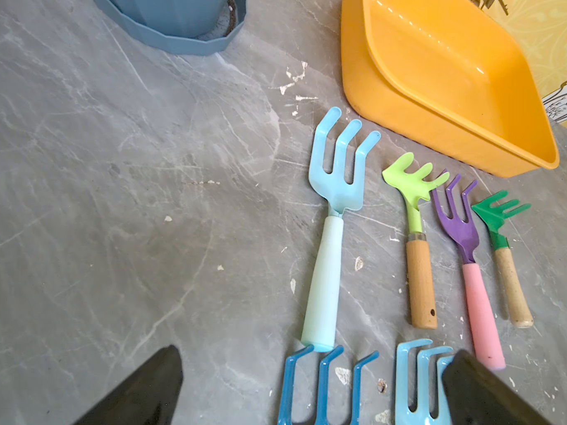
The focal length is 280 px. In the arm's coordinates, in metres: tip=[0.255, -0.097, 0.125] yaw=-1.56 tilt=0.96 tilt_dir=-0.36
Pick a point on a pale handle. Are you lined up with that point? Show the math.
Pale handle: at (323, 293)
Going straight down, the gripper lands at: (227, 347)
Gap right in the image ≈ 0.066 m
Gap up in the image ≈ 0.036 m
Image right, in the arm's axes = (cos(yaw), sin(yaw)) = (cos(-1.56), sin(-1.56)) = (0.011, -1.000)
Image up, in the arm's axes = (-sin(yaw), cos(yaw)) = (1.000, 0.011)
Move = gap right * image right + gap up * image up = 0.066 * (0.011, -1.000) + 0.036 * (1.000, 0.011) = (0.037, -0.066) m
Goal = tip + move = (0.255, -0.097) + (0.037, -0.066) = (0.292, -0.163) m
Distance to move = sqrt(0.037^2 + (-0.066)^2) = 0.076 m
Lined up (within 0.02 m)? 0.076 >= 0.02, so no
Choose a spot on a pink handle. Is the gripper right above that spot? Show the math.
Pink handle: at (480, 312)
Going straight down, the gripper lands at: (227, 347)
Gap right in the image ≈ 0.264 m
Gap up in the image ≈ 0.028 m
Image right, in the arm's axes = (cos(yaw), sin(yaw)) = (cos(-1.56), sin(-1.56)) = (0.011, -1.000)
Image up, in the arm's axes = (-sin(yaw), cos(yaw)) = (1.000, 0.011)
Move = gap right * image right + gap up * image up = 0.264 * (0.011, -1.000) + 0.028 * (1.000, 0.011) = (0.031, -0.264) m
Goal = tip + move = (0.255, -0.097) + (0.031, -0.264) = (0.286, -0.361) m
Distance to move = sqrt(0.031^2 + (-0.264)^2) = 0.266 m
Lined up (within 0.02 m)? 0.266 >= 0.02, so no
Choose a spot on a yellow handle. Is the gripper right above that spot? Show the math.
Yellow handle: at (522, 319)
Going straight down, the gripper lands at: (227, 347)
Gap right in the image ≈ 0.327 m
Gap up in the image ≈ 0.021 m
Image right, in the arm's axes = (cos(yaw), sin(yaw)) = (cos(-1.56), sin(-1.56)) = (0.011, -1.000)
Image up, in the arm's axes = (-sin(yaw), cos(yaw)) = (1.000, 0.011)
Move = gap right * image right + gap up * image up = 0.327 * (0.011, -1.000) + 0.021 * (1.000, 0.011) = (0.025, -0.327) m
Goal = tip + move = (0.255, -0.097) + (0.025, -0.327) = (0.280, -0.424) m
Distance to move = sqrt(0.025^2 + (-0.327)^2) = 0.328 m
Lined up (within 0.02 m)? 0.328 >= 0.02, so no
